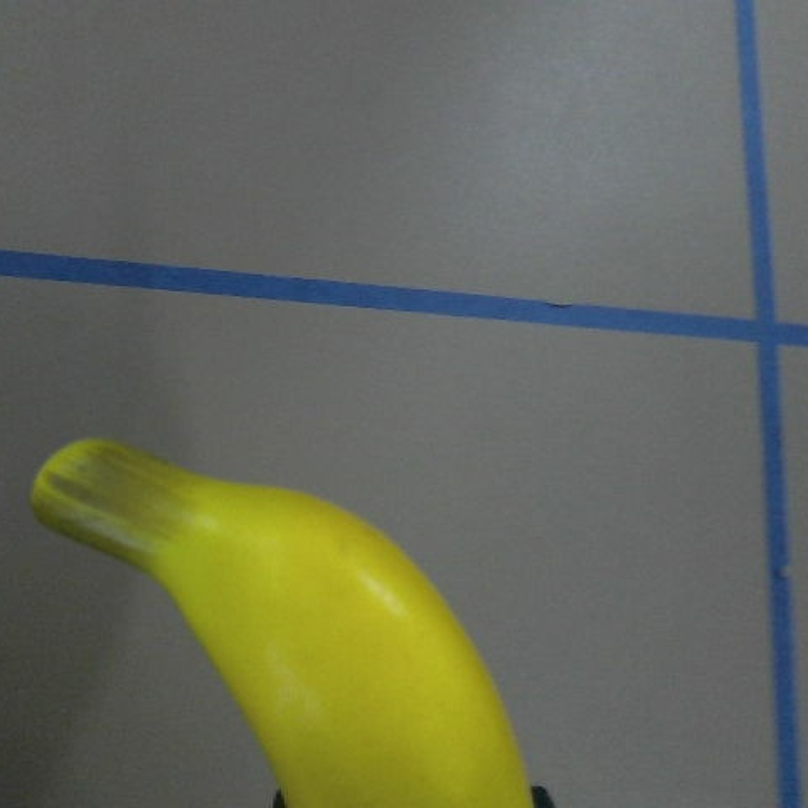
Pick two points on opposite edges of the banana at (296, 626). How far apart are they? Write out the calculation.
Real size ≈ 3.9 cm
Edges: (228, 686), (392, 544)
Size in the image = √((392 - 228)² + (686 - 544)²) = 217 px
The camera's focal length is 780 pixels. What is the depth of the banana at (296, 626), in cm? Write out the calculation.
Depth = focal length · real size / size in the image = 780 · 3.9 / 217 = 14.0 cm
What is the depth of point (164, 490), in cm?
15.6
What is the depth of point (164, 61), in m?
0.32
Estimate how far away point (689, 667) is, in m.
0.32
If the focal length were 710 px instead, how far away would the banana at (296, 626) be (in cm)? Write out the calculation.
Depth = focal length · real size / size in the image = 710 · 3.9 / 217 = 12.8 cm
